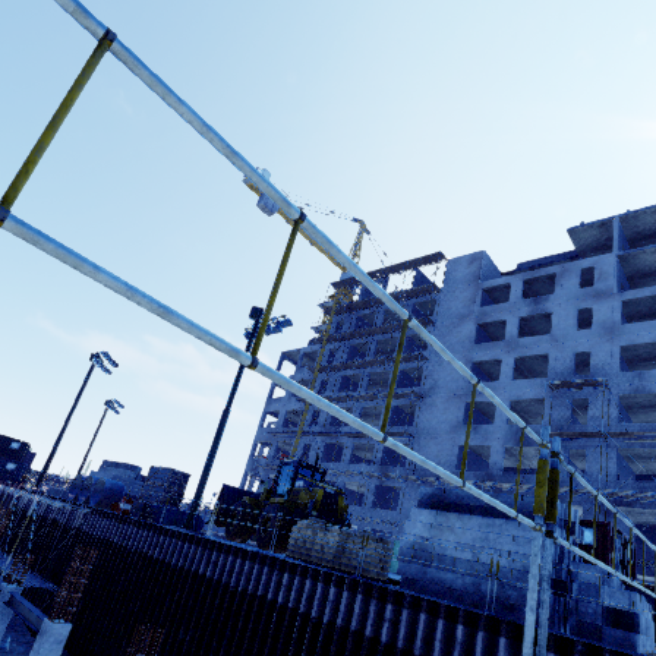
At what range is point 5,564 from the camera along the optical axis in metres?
26.2

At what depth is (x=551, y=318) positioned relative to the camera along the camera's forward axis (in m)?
41.2

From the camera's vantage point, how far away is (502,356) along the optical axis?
1592 inches

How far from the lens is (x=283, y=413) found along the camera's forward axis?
5687cm

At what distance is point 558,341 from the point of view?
37.6 m

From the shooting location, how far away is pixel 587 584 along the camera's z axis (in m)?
9.16

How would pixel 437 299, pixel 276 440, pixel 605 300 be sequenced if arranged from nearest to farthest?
pixel 605 300, pixel 437 299, pixel 276 440

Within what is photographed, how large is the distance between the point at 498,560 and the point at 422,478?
28.8 meters

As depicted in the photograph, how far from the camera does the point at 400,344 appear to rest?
71.2 inches

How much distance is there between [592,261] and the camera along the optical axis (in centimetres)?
3944

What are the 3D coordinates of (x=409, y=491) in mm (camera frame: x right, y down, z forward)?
(7216, 14582, 39629)

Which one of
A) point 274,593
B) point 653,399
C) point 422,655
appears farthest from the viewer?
point 653,399

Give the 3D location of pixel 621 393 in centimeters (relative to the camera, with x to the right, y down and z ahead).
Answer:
(2104, 480, 3233)

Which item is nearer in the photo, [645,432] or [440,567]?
[440,567]

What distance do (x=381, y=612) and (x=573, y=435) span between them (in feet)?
86.6

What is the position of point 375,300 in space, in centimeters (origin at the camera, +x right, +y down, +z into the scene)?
(543, -266, 5297)

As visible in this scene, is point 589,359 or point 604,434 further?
point 589,359

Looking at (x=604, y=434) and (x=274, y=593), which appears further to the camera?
(x=604, y=434)

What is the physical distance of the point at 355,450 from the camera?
5168 centimetres

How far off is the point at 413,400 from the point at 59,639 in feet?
116

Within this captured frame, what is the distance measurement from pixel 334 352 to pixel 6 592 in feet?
137

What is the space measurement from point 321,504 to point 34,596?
18.5 m

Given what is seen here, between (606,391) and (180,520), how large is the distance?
30.0m
